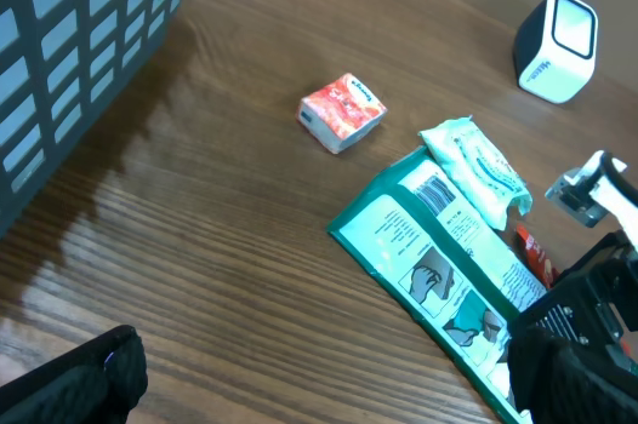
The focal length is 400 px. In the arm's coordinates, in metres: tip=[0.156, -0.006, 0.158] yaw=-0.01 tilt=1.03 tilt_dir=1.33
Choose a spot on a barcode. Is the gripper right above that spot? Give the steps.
Barcode: pixel (433, 192)
Going straight down, the gripper lands at: (225, 398)
Gap right in the picture: about 0.159 m
Gap up in the picture: about 0.176 m
Picture right, in the arm's axes = (cos(yaw), sin(yaw)) = (cos(-0.01), sin(-0.01)) = (1.000, -0.010)
Picture up, in the arm's axes = (-sin(yaw), cos(yaw)) = (0.010, 1.000)
Move = gap right * picture right + gap up * picture up = 0.159 * (1.000, -0.010) + 0.176 * (0.010, 1.000) = (0.161, 0.174) m
Goal = tip + move = (0.156, -0.006) + (0.161, 0.174) = (0.317, 0.168) m
Length of the move = sqrt(0.161^2 + 0.174^2) = 0.237 m
Lined up (within 0.02 m)? 0.237 >= 0.02, so no
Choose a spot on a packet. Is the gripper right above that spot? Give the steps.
Packet: pixel (479, 170)
Going straight down, the gripper lands at: (225, 398)
Gap right in the picture: about 0.211 m
Gap up in the picture: about 0.208 m
Picture right, in the arm's axes = (cos(yaw), sin(yaw)) = (cos(-0.01), sin(-0.01)) = (1.000, -0.010)
Picture up, in the arm's axes = (-sin(yaw), cos(yaw)) = (0.010, 1.000)
Move = gap right * picture right + gap up * picture up = 0.211 * (1.000, -0.010) + 0.208 * (0.010, 1.000) = (0.213, 0.206) m
Goal = tip + move = (0.156, -0.006) + (0.213, 0.206) = (0.369, 0.200) m
Length of the move = sqrt(0.213^2 + 0.206^2) = 0.296 m
Lined up (within 0.02 m)? 0.296 >= 0.02, so no
